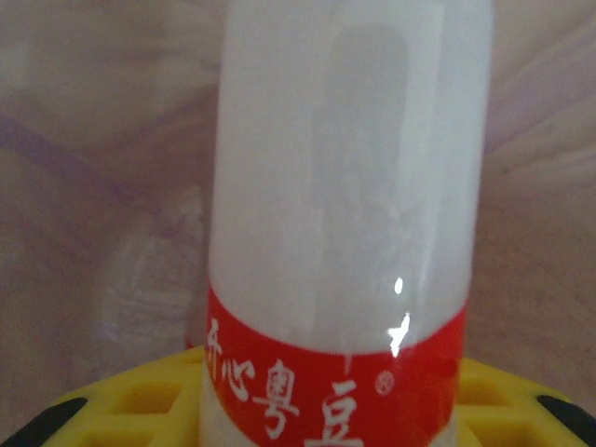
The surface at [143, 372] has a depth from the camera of 7.3 centimeters.
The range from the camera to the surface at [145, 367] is 7.5 centimeters.
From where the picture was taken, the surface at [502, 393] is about 6.5 centimeters away.
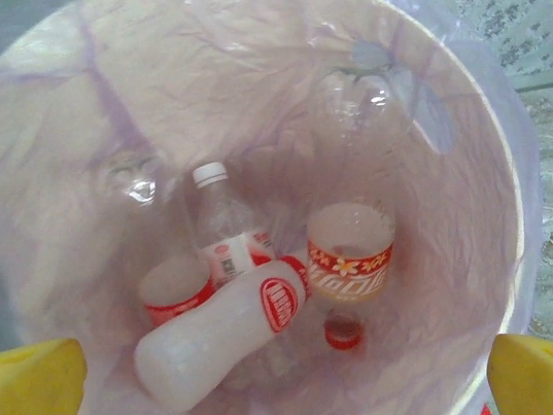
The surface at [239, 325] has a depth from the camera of 28.4 centimeters.
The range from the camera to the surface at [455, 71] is 19.8 centimeters.
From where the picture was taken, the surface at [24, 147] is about 23.1 centimeters away.
